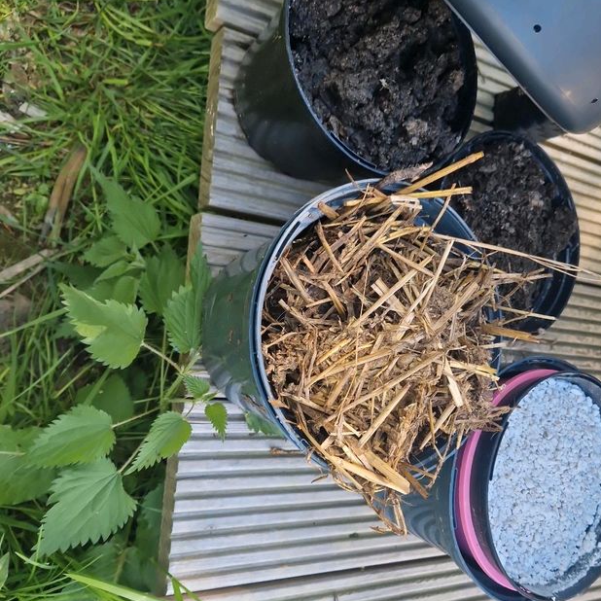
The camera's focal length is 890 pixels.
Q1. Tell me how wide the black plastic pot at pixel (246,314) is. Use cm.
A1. about 24.8cm

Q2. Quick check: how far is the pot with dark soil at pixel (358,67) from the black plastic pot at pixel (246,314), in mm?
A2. about 271mm

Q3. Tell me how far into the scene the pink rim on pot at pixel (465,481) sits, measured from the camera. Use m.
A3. about 0.852m

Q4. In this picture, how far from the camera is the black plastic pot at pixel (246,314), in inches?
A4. about 29.2in

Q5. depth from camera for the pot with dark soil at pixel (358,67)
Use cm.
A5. about 84.2cm

